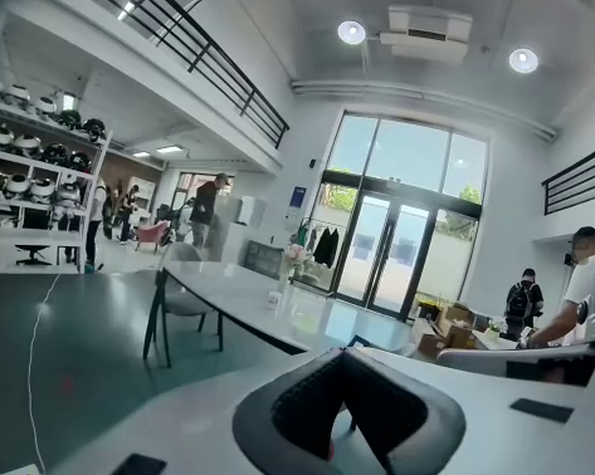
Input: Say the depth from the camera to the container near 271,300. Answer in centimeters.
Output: 84.7 cm, roughly.
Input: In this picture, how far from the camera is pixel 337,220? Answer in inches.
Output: It's about 157.0 in away.
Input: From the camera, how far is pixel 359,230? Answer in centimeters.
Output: Roughly 375.2 cm.
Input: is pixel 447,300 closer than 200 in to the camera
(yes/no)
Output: Yes.
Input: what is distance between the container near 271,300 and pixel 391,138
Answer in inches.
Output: Close to 171.7 in.
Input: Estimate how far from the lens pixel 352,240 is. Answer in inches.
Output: I'd say 148.9 in.
